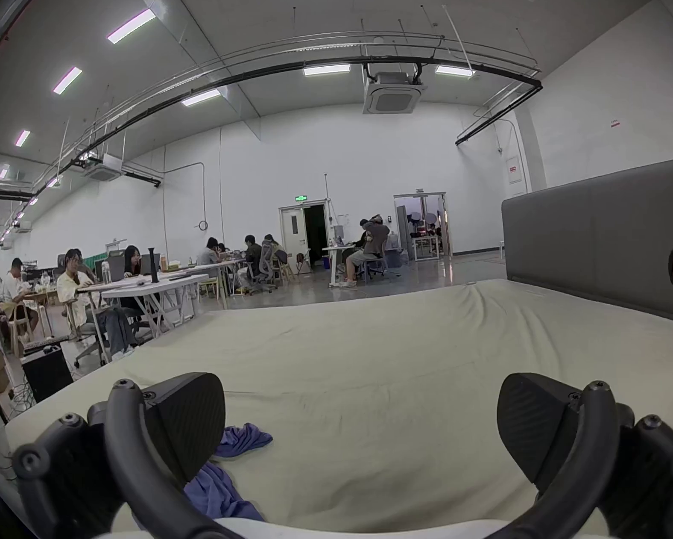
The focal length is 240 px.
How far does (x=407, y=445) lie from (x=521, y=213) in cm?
134.4

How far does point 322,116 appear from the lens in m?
6.772

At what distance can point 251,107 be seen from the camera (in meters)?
5.955

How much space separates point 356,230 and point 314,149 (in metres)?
2.862

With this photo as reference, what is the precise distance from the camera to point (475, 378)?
0.470 metres

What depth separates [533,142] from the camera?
17.467 feet

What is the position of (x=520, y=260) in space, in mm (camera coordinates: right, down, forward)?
(1072, -39, 1149)

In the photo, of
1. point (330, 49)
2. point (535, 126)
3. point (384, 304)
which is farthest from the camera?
point (535, 126)

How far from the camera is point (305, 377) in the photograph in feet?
2.026

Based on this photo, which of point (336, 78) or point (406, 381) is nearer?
point (406, 381)

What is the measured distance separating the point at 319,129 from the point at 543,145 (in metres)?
7.339

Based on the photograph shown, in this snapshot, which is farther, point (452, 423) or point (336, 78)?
point (336, 78)

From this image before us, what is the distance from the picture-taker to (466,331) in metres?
0.727

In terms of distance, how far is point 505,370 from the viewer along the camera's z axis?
1.497 ft

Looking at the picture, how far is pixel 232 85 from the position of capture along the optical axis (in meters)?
4.612

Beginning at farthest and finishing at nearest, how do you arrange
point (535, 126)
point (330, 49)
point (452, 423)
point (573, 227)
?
point (535, 126) > point (330, 49) > point (573, 227) > point (452, 423)

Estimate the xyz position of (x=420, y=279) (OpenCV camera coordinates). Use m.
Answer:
(1.604, 0.199, 4.451)

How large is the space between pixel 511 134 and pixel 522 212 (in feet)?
25.407

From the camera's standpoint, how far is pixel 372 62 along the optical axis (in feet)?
9.454

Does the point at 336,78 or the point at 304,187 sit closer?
the point at 336,78

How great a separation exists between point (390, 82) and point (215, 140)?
6423 millimetres

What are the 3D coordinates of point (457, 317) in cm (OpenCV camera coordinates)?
(47.1, 19.6, 86.9)

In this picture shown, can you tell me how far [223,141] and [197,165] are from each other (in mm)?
1220
